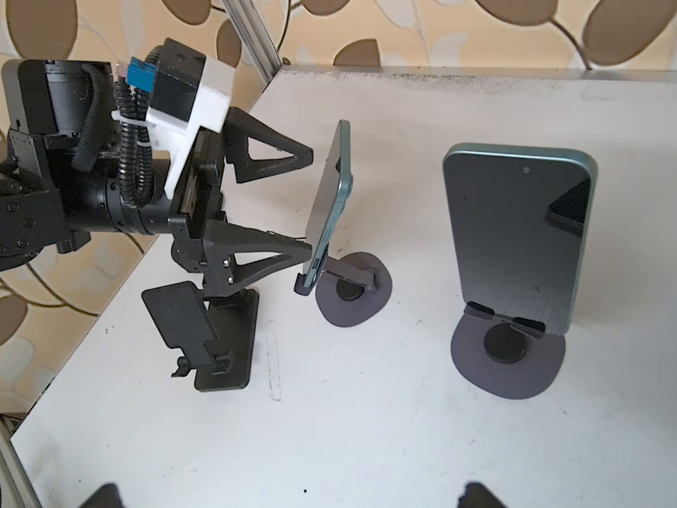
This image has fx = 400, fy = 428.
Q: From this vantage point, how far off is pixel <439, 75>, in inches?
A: 23.2
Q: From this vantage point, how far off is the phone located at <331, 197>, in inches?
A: 12.0
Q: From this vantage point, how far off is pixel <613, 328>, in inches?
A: 13.3
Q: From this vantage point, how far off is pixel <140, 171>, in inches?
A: 10.5
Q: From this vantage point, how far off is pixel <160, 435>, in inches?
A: 16.8
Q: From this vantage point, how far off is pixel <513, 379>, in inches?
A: 13.4
